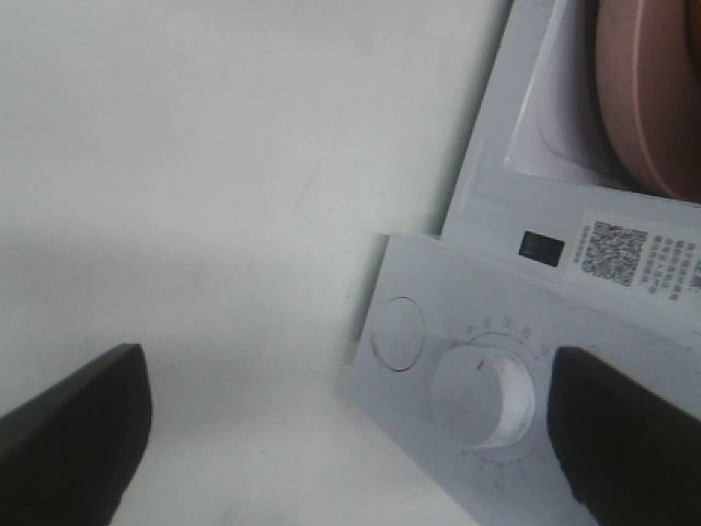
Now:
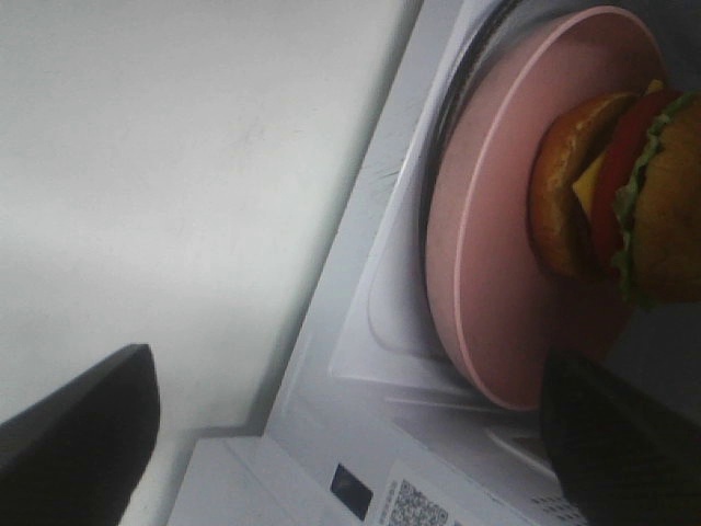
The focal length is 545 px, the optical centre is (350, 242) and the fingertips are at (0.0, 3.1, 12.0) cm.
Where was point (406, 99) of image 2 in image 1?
out of view
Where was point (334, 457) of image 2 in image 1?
[520, 228]
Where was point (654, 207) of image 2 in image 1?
out of view
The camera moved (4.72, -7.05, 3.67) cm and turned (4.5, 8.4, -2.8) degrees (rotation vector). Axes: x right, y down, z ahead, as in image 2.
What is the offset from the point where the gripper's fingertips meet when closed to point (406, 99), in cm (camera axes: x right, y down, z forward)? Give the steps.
Match in image 1: out of view, so can't triangulate
Depth ~ 26.0 cm
Right of the camera = (x - centre x) * depth / focal length = (406 - 350) * 26.0 / 545 = 2.7 cm
Down from the camera = (y - centre y) * depth / focal length = (99 - 242) * 26.0 / 545 = -6.8 cm
Offset = (right, down, depth) - fingertips = (2.7, -6.8, 26.0) - (0.0, 3.1, 12.0) = (2.7, -9.9, 14.0) cm
Between the fingers? no
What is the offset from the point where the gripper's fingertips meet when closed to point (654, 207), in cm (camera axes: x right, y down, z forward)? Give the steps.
Match in image 1: out of view, so can't triangulate
Depth ~ 24.3 cm
Right of the camera ~ 13.4 cm
Down from the camera ~ -1.5 cm
Offset = (right, down, depth) - fingertips = (13.4, -1.5, 24.3) - (0.0, 3.1, 12.0) = (13.4, -4.6, 12.3) cm
Between the fingers? no
